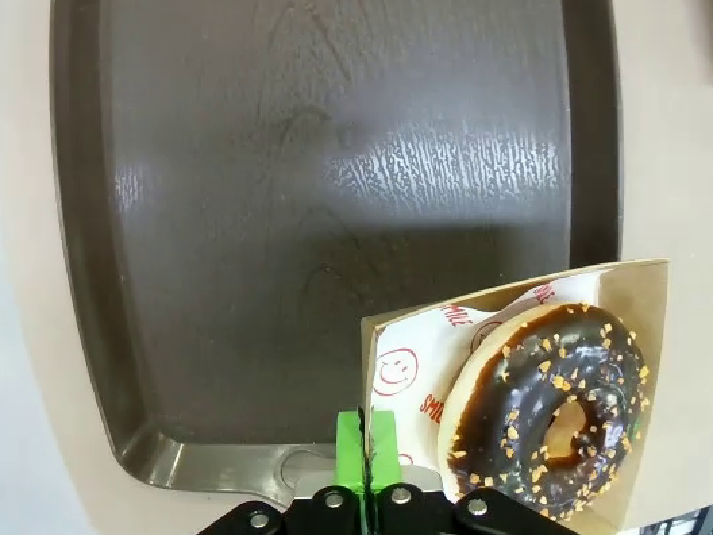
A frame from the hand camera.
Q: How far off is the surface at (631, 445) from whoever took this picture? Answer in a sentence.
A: The depth is 17.0 cm.
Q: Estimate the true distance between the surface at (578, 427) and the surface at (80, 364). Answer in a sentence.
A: I get 27.9 cm.
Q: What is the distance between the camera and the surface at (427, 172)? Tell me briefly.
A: 24.3 cm, roughly.
